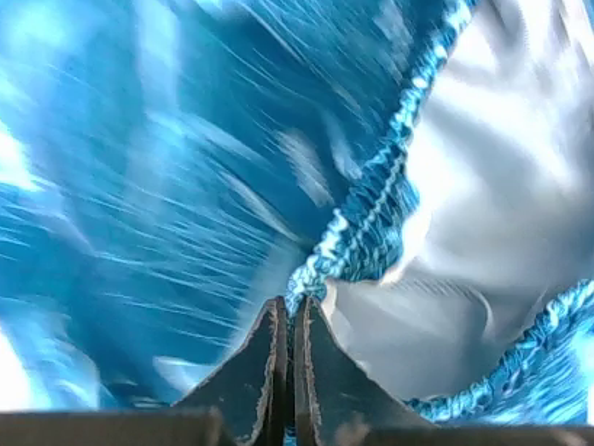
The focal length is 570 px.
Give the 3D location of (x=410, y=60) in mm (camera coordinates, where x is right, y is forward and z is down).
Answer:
(35, 179, -51)

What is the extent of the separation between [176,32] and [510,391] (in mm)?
158

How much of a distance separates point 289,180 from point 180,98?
44 millimetres

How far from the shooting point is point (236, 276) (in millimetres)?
193

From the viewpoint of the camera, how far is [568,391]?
18.9 cm

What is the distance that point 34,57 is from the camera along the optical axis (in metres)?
0.187

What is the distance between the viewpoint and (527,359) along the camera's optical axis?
0.614ft

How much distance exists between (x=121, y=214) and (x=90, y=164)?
0.063 ft

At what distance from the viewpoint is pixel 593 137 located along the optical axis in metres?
0.183

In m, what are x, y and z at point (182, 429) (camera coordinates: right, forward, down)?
(-0.007, 0.034, 0.013)

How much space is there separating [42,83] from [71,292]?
2.83 inches

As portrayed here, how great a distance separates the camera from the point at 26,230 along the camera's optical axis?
0.661 ft

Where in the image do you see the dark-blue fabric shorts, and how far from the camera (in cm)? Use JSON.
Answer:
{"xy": [118, 151], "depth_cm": 19.0}

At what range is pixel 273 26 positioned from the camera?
0.588 ft

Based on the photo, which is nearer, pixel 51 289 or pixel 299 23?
pixel 299 23

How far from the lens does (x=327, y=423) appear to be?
0.071 metres
